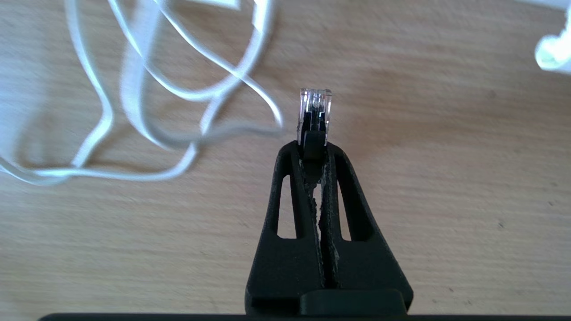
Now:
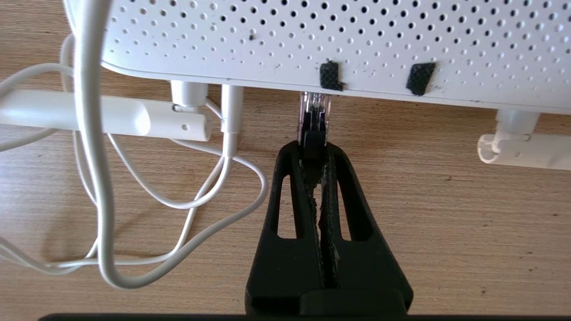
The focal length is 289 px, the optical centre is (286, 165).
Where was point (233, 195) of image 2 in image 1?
[255, 98]
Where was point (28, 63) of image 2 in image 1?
out of view
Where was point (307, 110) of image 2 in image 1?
on the gripper
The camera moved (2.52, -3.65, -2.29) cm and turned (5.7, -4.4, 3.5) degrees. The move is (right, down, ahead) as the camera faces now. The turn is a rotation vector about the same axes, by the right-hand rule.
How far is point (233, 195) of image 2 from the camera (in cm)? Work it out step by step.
Same point in image 1: (255, 98)
Lens distortion: small
Corrected for the turn = (255, 98) rotated by (-5.7, 4.4, -3.5) degrees = (275, 129)
Parallax in y = 129 − 195 = -66 px
Pixels from centre = 129 − 165 = -36 px
Depth = (focal length × move down − pixels from centre × move ahead) ÷ parallax = (289 × (-3.65) − (-36) × (-2.29)) ÷ (-66) = (-1054.85 − 82.44) ÷ (-66) = -1137.29 ÷ (-66) = 17.2 cm
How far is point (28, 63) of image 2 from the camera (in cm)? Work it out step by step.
Same point in image 1: out of view, so can't triangulate
Depth ≈ 14.6 cm
